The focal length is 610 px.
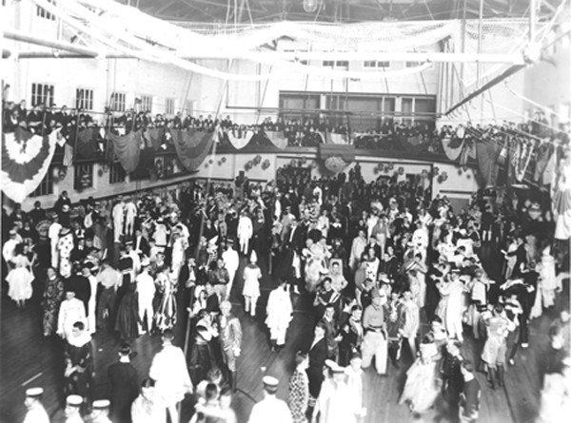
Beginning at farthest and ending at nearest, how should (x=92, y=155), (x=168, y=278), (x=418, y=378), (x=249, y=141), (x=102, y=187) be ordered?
(x=249, y=141)
(x=102, y=187)
(x=92, y=155)
(x=168, y=278)
(x=418, y=378)

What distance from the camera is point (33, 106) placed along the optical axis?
1694cm

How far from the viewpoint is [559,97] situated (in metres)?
20.4

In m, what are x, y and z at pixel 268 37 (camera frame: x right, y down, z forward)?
(-0.32, -3.31, 11.64)

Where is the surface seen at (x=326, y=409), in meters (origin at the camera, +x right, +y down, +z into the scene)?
(0.49, 2.32, 7.18)

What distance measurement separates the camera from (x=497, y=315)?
9.27 m

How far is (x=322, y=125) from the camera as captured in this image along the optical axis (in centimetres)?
2930

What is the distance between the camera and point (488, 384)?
9.69 m

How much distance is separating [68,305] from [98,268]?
74.0 inches

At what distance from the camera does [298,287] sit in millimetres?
14164

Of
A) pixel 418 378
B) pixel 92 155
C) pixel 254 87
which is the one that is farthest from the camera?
pixel 254 87

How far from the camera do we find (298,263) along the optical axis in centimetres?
1395

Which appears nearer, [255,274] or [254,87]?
[255,274]

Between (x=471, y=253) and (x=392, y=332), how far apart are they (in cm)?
408

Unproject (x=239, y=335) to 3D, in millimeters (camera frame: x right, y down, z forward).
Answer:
(-663, 1778, 8805)

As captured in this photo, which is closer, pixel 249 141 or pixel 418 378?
pixel 418 378

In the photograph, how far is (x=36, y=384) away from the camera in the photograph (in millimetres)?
9086

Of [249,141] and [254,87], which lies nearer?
[249,141]

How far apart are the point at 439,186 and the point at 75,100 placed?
53.2 ft

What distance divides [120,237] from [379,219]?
707 centimetres

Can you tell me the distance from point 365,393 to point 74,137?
1197cm

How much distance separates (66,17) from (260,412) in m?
4.41

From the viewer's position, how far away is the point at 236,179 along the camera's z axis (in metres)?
28.2
